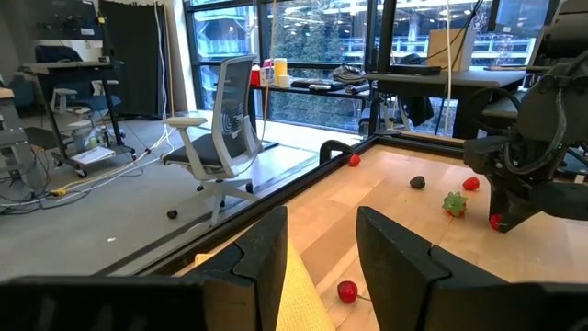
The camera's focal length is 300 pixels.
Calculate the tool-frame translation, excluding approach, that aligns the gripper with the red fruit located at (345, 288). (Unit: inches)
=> Right 1.6 inches / down 6.8 inches.
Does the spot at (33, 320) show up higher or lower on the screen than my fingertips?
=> Lower.
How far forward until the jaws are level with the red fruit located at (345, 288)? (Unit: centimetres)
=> 15.6 centimetres.
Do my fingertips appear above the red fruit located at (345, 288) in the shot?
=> Yes.
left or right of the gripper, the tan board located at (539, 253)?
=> Right.
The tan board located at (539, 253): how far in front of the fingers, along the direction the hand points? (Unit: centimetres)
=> 22.8 centimetres.
